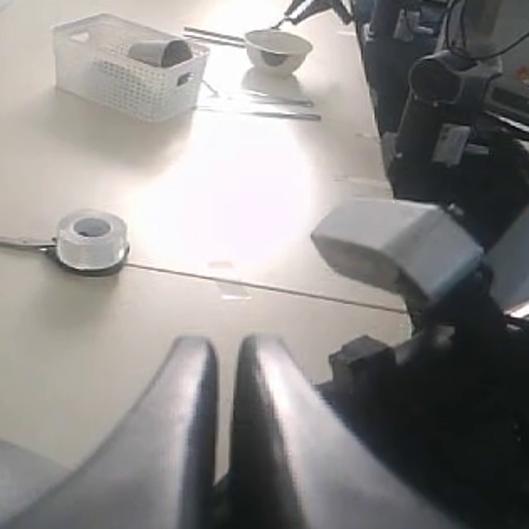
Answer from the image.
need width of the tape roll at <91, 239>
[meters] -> 0.068 meters, roughly.
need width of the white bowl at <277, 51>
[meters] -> 0.096 meters, roughly.
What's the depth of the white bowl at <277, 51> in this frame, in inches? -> Somewhere near 51.2 inches.
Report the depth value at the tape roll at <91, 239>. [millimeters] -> Looks like 778 millimeters.
